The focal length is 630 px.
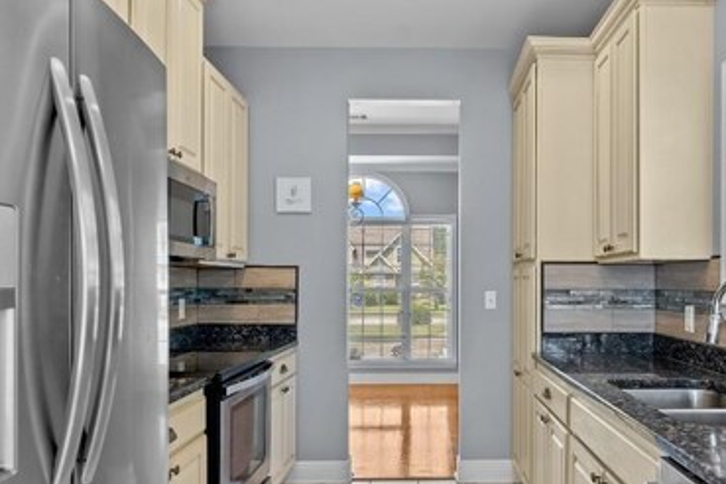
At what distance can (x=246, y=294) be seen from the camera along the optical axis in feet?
13.6

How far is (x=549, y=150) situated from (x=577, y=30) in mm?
1009

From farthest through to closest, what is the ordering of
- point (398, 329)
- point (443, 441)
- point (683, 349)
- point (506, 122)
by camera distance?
point (398, 329)
point (443, 441)
point (506, 122)
point (683, 349)

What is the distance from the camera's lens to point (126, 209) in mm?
1334

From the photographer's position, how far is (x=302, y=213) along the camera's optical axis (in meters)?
4.20

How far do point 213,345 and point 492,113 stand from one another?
7.62 feet

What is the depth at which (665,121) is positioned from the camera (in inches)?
100

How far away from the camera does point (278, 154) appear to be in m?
4.24

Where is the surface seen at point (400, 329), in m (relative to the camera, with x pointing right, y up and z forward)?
(0.49, -1.11, 7.88)

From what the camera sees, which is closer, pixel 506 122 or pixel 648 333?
pixel 648 333

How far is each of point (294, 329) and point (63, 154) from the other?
315 cm

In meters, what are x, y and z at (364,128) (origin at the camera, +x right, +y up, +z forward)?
(0.05, 1.20, 6.98)

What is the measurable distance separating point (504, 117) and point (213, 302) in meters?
2.21

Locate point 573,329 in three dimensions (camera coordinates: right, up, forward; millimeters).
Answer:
(1144, -475, 3303)

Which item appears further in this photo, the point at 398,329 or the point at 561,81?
the point at 398,329

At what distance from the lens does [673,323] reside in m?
2.97

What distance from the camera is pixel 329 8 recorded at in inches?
145

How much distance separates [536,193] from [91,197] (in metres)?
2.61

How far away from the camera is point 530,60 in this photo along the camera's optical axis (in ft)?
11.2

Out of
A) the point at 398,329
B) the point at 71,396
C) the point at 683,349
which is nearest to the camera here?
the point at 71,396

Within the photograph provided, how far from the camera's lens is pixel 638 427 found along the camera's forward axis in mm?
1551

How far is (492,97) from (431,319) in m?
4.20

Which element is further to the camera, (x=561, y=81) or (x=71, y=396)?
(x=561, y=81)
